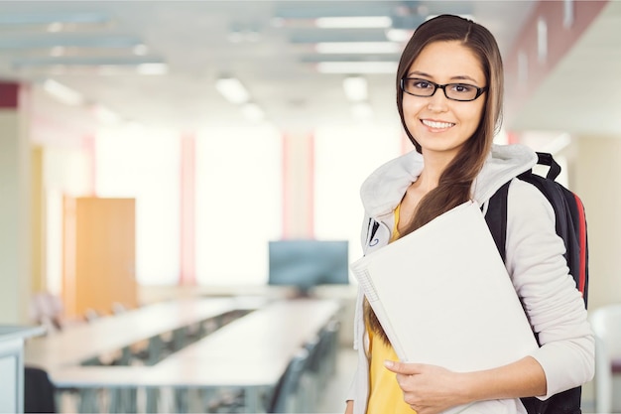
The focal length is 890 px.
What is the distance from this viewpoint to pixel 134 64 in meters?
8.06

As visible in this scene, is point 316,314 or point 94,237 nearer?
point 316,314

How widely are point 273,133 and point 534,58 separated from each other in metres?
7.90

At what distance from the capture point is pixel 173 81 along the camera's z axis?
31.0 ft

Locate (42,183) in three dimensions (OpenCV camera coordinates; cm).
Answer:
(-391, -35, 1293)

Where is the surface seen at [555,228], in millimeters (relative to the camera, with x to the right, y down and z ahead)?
(375, 33, 1361)

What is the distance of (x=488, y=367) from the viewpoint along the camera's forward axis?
1368mm

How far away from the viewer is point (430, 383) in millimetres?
1357

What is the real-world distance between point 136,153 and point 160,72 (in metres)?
5.73

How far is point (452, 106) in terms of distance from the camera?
4.66 ft

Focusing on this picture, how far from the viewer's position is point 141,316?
9.38 metres

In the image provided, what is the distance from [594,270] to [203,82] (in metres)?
4.42

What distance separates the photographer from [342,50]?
7.66m

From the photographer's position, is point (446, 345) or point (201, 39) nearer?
point (446, 345)

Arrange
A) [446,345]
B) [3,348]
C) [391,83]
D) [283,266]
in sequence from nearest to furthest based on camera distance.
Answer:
[446,345]
[3,348]
[391,83]
[283,266]

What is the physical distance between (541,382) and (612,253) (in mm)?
7315

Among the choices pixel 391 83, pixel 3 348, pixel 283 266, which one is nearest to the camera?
pixel 3 348

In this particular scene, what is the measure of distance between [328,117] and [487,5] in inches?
242

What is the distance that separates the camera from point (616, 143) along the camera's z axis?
26.6 ft

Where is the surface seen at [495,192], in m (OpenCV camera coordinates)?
(0.29, -0.02, 1.38)

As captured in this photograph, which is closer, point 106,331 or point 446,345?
point 446,345

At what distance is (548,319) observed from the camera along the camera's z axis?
1.35 metres

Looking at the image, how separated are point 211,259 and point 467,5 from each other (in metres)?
8.62
